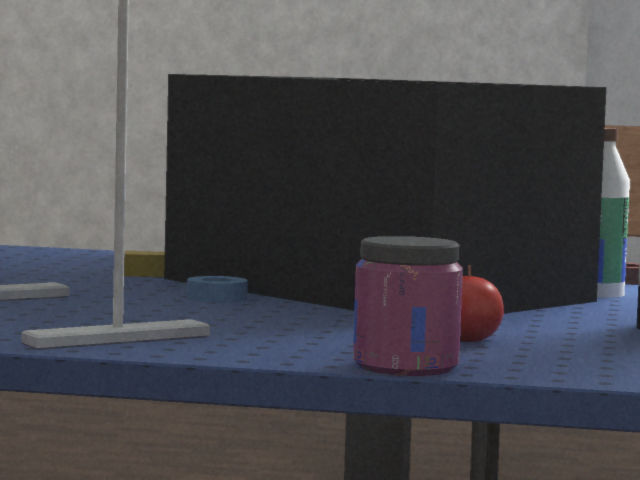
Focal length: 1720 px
**How far from the camera would you say the jar located at (408,306) is? Use a full sentence.**
The depth of the jar located at (408,306) is 1.30 metres.

**Estimate depth: the point at (540,203). Use a full sentence.**
Looking through the camera, the point at (540,203) is about 1.69 metres away.

**The point at (413,84) is how far from the camera? Use a full sentence.**
The distance from the camera to the point at (413,84) comes out to 1.58 metres.

